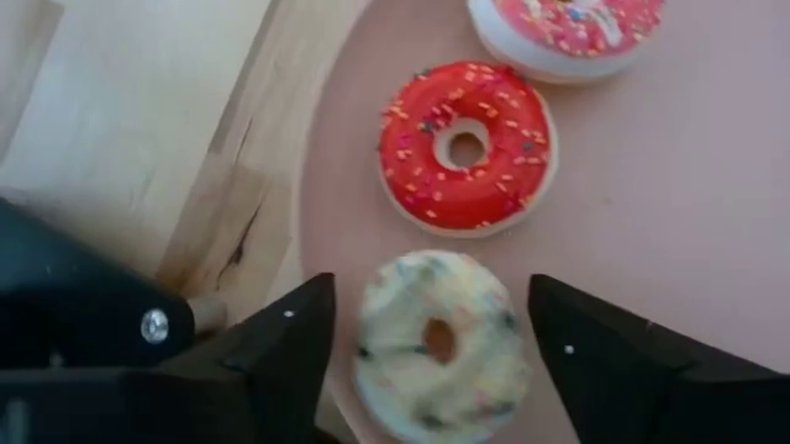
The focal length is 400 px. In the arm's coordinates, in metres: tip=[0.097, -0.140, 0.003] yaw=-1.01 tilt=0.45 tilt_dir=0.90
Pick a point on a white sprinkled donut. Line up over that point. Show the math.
White sprinkled donut: at (438, 345)
Where the gripper would land: (435, 295)
Error right in the image ~ 0.002 m
Error up in the image ~ -0.010 m
Image right, in the arm's axes = (cos(yaw), sin(yaw)) = (cos(-1.01), sin(-1.01)) = (0.532, -0.847)
Image up, in the arm's axes = (-sin(yaw), cos(yaw)) = (0.847, 0.532)
Move = error right * image right + error up * image up = 0.002 * (0.532, -0.847) + (-0.010) * (0.847, 0.532) = (-0.007, -0.007) m
Goal = tip + move = (0.097, -0.140) + (-0.007, -0.007) = (0.090, -0.147) m
Distance to move = sqrt((-0.007)**2 + (-0.007)**2) = 0.010 m
Lined up before moving (within 0.02 m)? 0.010 < 0.02, so yes
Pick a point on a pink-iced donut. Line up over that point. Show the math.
Pink-iced donut: at (570, 30)
Where the gripper would land: (435, 295)
Error right in the image ~ 0.035 m
Error up in the image ~ 0.068 m
Image right, in the arm's axes = (cos(yaw), sin(yaw)) = (cos(-1.01), sin(-1.01)) = (0.532, -0.847)
Image up, in the arm's axes = (-sin(yaw), cos(yaw)) = (0.847, 0.532)
Move = error right * image right + error up * image up = 0.035 * (0.532, -0.847) + 0.068 * (0.847, 0.532) = (0.076, 0.007) m
Goal = tip + move = (0.097, -0.140) + (0.076, 0.007) = (0.173, -0.133) m
Distance to move = sqrt(0.076**2 + 0.007**2) = 0.076 m
Lined up before moving (within 0.02 m)? 0.076 >= 0.02, so no
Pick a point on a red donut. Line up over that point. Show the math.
Red donut: at (468, 146)
Where the gripper would land: (435, 295)
Error right in the image ~ 0.009 m
Error up in the image ~ 0.041 m
Image right, in the arm's axes = (cos(yaw), sin(yaw)) = (cos(-1.01), sin(-1.01)) = (0.532, -0.847)
Image up, in the arm's axes = (-sin(yaw), cos(yaw)) = (0.847, 0.532)
Move = error right * image right + error up * image up = 0.009 * (0.532, -0.847) + 0.041 * (0.847, 0.532) = (0.040, 0.014) m
Goal = tip + move = (0.097, -0.140) + (0.040, 0.014) = (0.137, -0.126) m
Distance to move = sqrt(0.040**2 + 0.014**2) = 0.042 m
Lined up before moving (within 0.02 m)? 0.042 >= 0.02, so no
